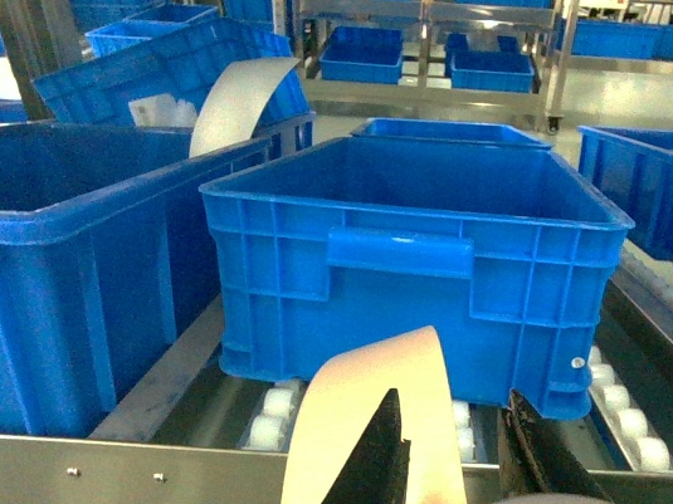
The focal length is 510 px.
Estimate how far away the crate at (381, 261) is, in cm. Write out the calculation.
Physical size: about 28.7 cm
Edge pixels: (216, 240), (603, 290)
Size in pixels = sqrt((603 - 216)^2 + (290 - 240)^2) = 390 px
Depth = focal length * physical size / size in pixels = 510 * 28.7 / 390 = 37.5 cm
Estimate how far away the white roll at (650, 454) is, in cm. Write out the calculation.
Physical size: about 2.5 cm
Edge pixels: (635, 458), (669, 451)
Size in pixels = sqrt((669 - 635)^2 + (458 - 451)^2) = 35 px
Depth = focal length * physical size / size in pixels = 510 * 2.5 / 35 = 36.4 cm
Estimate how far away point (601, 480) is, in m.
0.328
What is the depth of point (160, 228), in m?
0.398
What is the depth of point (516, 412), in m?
0.091
